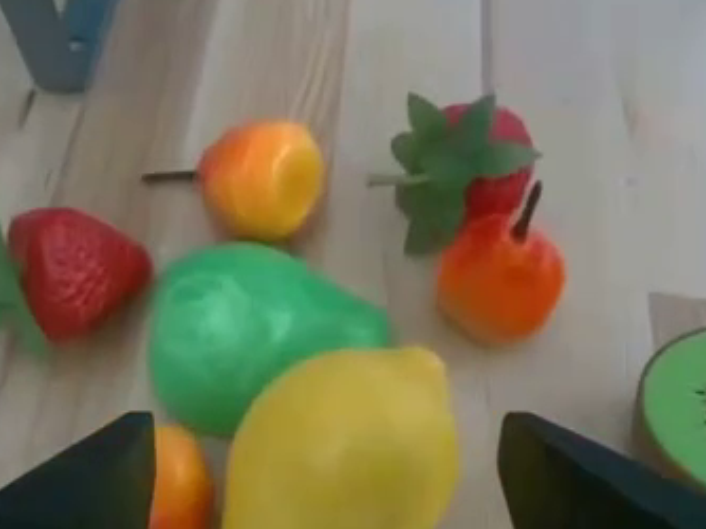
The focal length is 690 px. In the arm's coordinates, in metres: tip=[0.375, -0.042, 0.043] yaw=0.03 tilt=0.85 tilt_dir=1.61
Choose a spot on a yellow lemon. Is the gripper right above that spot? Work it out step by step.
Yellow lemon: at (335, 472)
Where the gripper would land: (334, 471)
Error right in the image: about 0.001 m
Error up in the image: about 0.000 m
Image right, in the arm's axes = (cos(yaw), sin(yaw)) = (cos(0.03), sin(0.03)) = (1.000, 0.030)
Image up, in the arm's axes = (-sin(yaw), cos(yaw)) = (-0.030, 1.000)
Move = error right * image right + error up * image up = 0.001 * (1.000, 0.030) + 0.000 * (-0.030, 1.000) = (0.001, 0.000) m
New position = tip + move = (0.375, -0.042) + (0.001, 0.000) = (0.376, -0.042) m
Length of the move = sqrt(0.001^2 + 0.000^2) = 0.001 m
Lined up (within 0.02 m)? 0.001 < 0.02, so yes
